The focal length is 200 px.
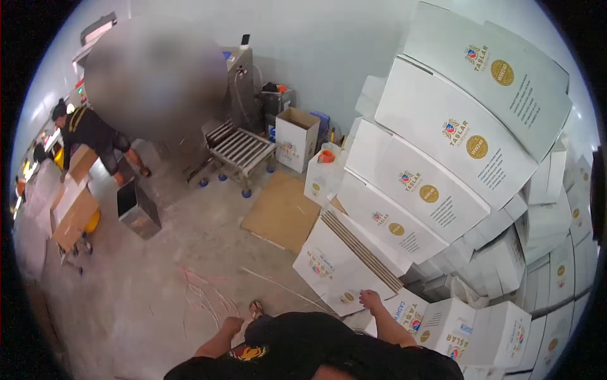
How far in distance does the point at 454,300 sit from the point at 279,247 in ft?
4.45

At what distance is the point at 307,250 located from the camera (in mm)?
1264

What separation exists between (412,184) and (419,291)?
45.09 inches

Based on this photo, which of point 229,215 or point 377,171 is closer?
point 377,171

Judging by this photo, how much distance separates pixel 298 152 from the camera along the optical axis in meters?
1.87

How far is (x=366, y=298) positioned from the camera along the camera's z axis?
0.69 meters

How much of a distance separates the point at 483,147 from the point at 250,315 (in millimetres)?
1601

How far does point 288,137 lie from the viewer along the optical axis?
1.77 metres

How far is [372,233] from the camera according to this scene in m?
0.90

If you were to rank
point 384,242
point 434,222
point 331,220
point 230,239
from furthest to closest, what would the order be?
point 230,239, point 331,220, point 384,242, point 434,222

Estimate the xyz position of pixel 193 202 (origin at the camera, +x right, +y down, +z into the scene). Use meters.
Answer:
(-1.133, 0.067, 1.702)

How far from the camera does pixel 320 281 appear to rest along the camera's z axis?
1235mm

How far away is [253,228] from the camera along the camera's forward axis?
1667 millimetres

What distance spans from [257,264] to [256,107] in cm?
161.5

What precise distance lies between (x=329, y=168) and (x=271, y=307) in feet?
3.78

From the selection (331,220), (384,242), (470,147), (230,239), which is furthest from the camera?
(230,239)

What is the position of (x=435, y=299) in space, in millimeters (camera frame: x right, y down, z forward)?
(942, 758, 1054)

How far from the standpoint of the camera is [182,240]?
156.1 centimetres

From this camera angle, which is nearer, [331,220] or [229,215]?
[331,220]

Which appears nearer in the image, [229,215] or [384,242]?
[384,242]

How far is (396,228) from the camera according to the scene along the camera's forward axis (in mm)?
801

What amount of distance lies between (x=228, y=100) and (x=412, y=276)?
86.49 inches

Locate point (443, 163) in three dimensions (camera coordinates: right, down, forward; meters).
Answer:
(0.450, -0.108, 0.518)
